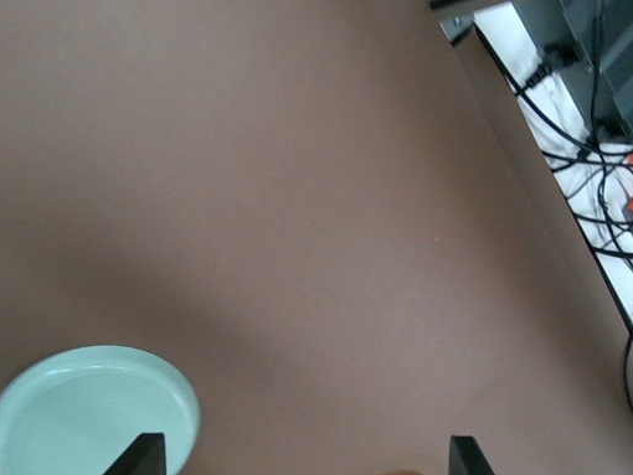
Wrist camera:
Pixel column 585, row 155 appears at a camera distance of 58.5 cm.
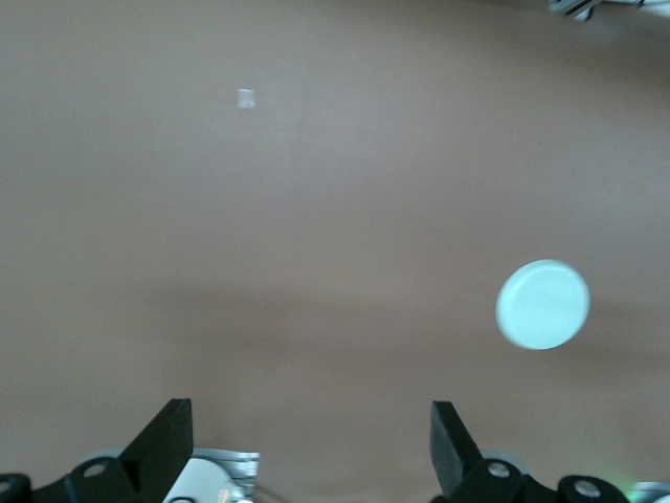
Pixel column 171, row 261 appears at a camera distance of 69.9 cm.
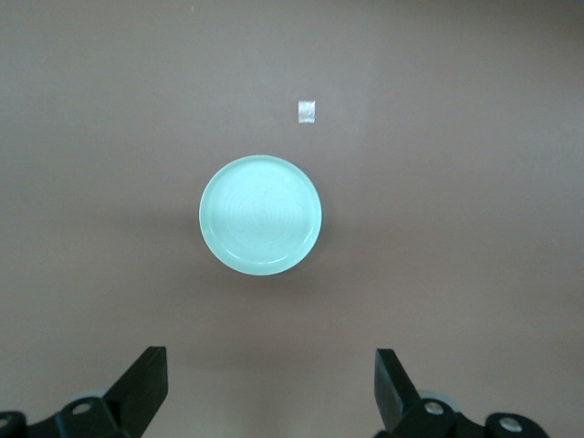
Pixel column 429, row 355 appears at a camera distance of 62.4 cm.
